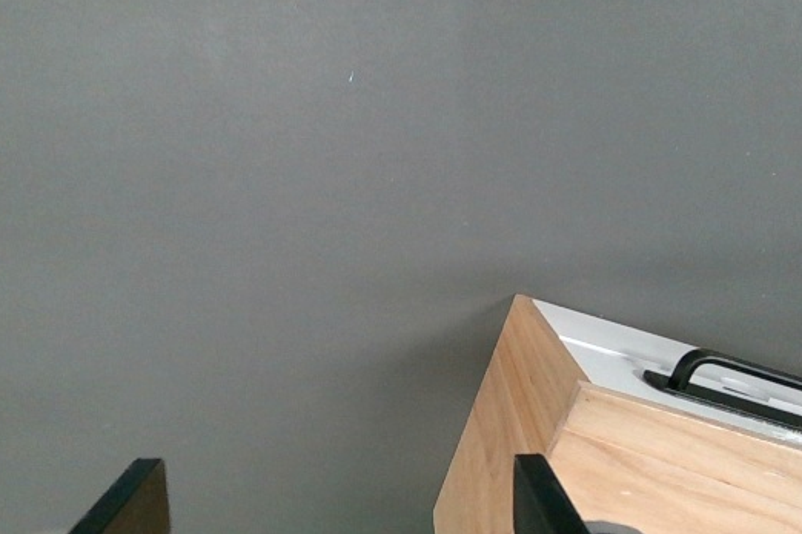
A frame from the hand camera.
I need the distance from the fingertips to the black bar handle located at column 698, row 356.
13.5 inches away.
